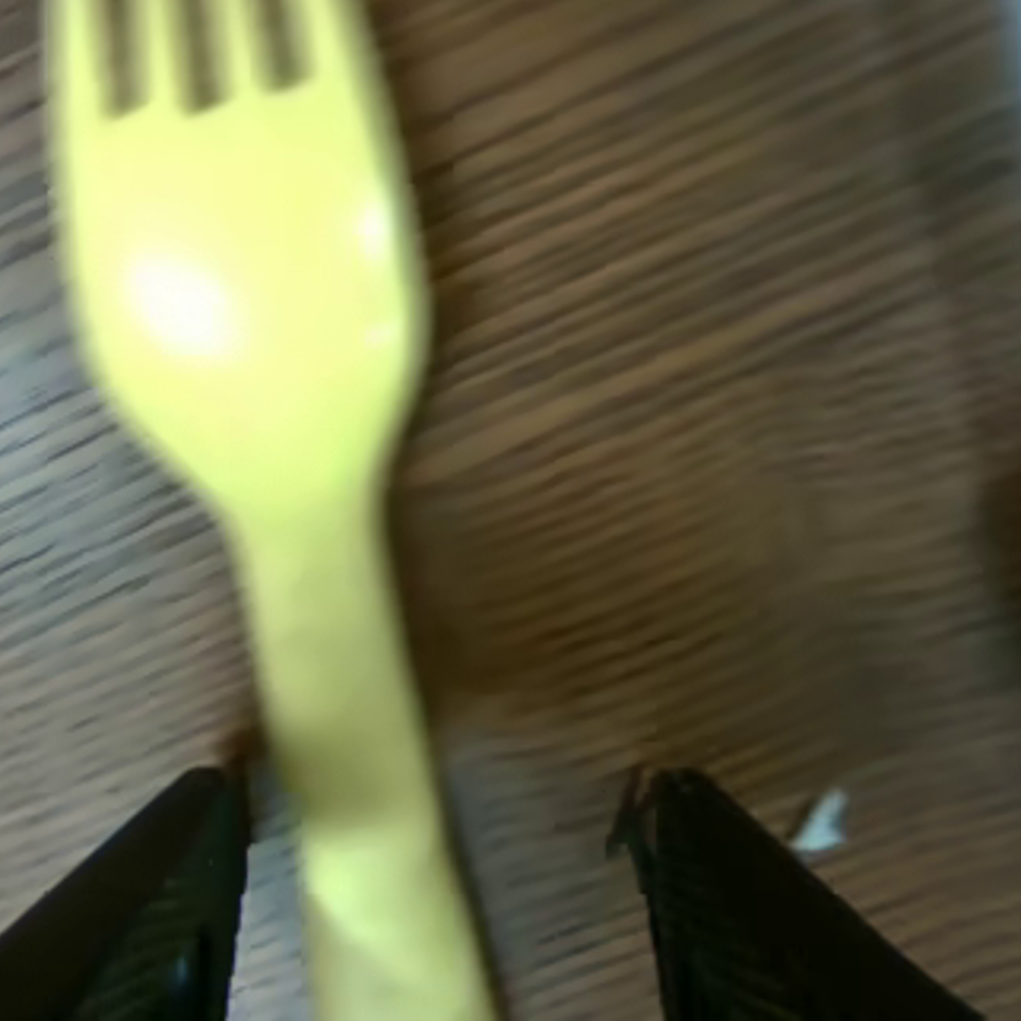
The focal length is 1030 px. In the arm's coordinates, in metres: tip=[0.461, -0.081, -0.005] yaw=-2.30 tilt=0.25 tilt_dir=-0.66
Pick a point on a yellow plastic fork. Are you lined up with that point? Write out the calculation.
Yellow plastic fork: pixel (239, 233)
Spot straight below the gripper: (444, 797)
Gap right in the image ≈ -0.016 m
Gap up in the image ≈ 0.053 m
Image right, in the arm's axes = (cos(yaw), sin(yaw)) = (cos(-2.30), sin(-2.30)) = (-0.666, -0.746)
Image up, in the arm's axes = (-sin(yaw), cos(yaw)) = (0.746, -0.666)
Move = gap right × image right + gap up × image up = -0.016 × (-0.666, -0.746) + 0.053 × (0.746, -0.666) = (0.050, -0.023) m
Target = tip + move = (0.461, -0.081) + (0.050, -0.023) = (0.511, -0.104) m
Distance to move = √(0.050² + (-0.023)²) = 0.055 m
Lined up (within 0.02 m)? 0.055 ≥ 0.02, so no
